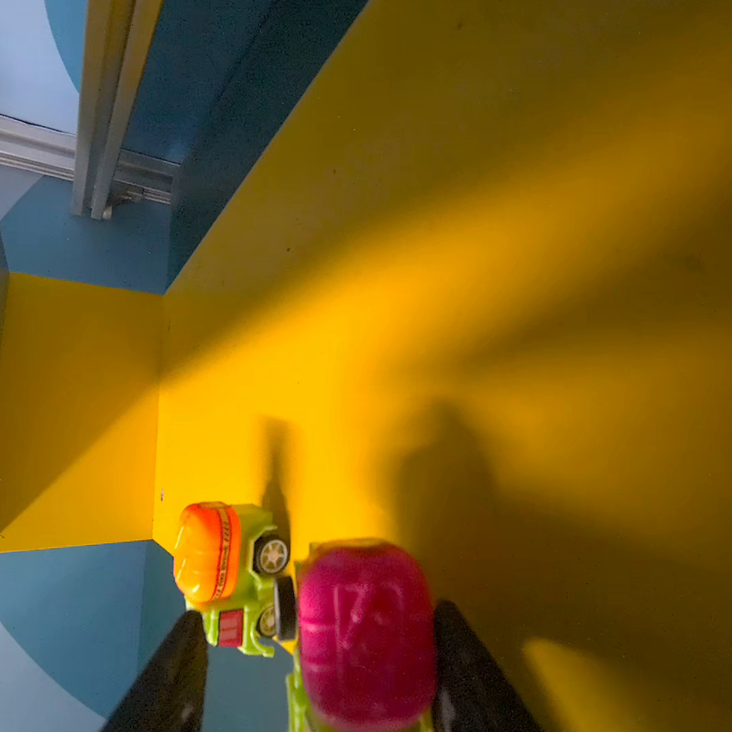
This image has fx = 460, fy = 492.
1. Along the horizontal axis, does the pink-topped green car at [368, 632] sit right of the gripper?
yes
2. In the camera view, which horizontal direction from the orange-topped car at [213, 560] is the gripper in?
right
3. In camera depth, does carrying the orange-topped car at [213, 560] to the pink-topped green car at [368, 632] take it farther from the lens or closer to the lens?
closer
